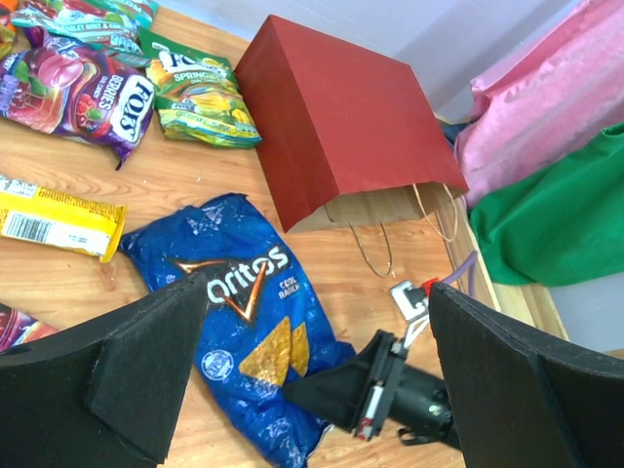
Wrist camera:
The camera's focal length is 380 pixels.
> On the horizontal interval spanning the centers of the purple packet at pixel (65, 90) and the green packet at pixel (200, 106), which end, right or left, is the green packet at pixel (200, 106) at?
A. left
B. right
B
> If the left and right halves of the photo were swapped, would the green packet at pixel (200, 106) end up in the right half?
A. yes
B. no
A
